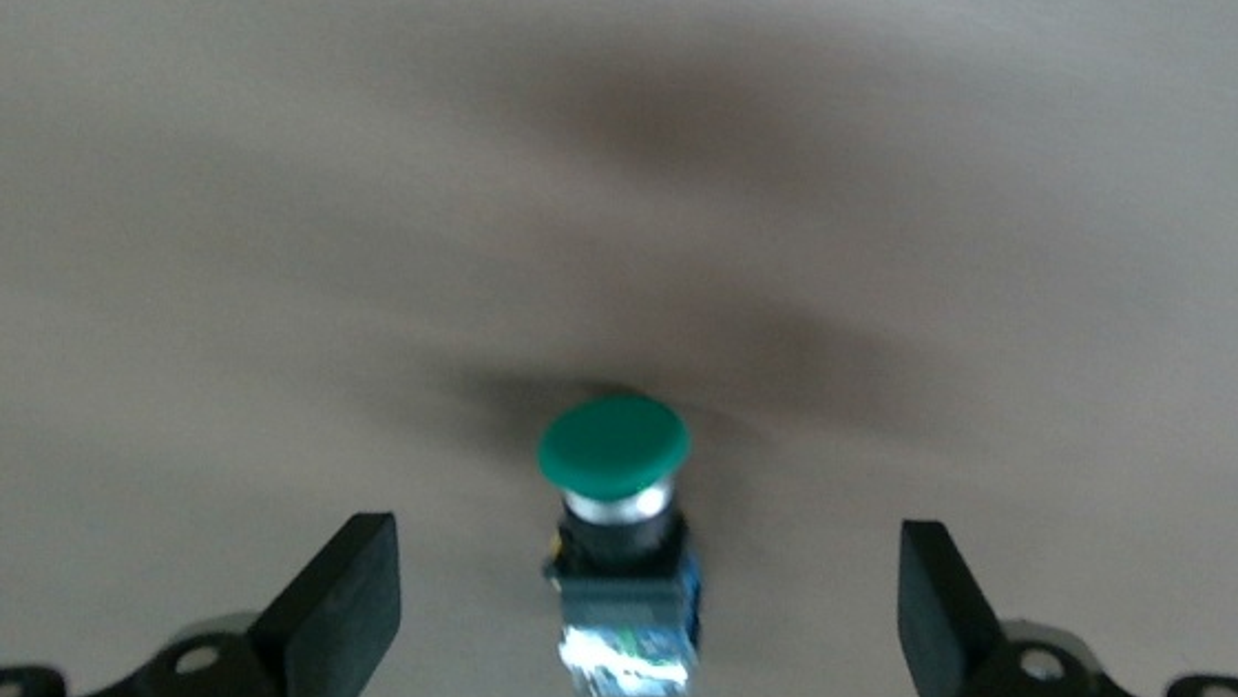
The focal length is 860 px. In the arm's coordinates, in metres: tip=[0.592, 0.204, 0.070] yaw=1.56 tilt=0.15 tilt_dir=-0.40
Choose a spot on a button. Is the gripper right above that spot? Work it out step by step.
Button: at (617, 543)
Where the gripper would land: (685, 381)
Offset right in the picture ≈ -0.016 m
Offset up in the picture ≈ -0.032 m
Picture right, in the arm's axes = (cos(yaw), sin(yaw)) = (cos(1.56), sin(1.56)) = (0.011, 1.000)
Picture up, in the arm's axes = (-sin(yaw), cos(yaw)) = (-1.000, 0.011)
Move = offset right × picture right + offset up × picture up = -0.016 × (0.011, 1.000) + (-0.032) × (-1.000, 0.011) = (0.032, -0.016) m
Goal = tip + move = (0.592, 0.204) + (0.032, -0.016) = (0.624, 0.188) m
Distance to move = √(0.032² + (-0.016)²) = 0.036 m
Lined up (within 0.02 m)? 0.036 ≥ 0.02, so no
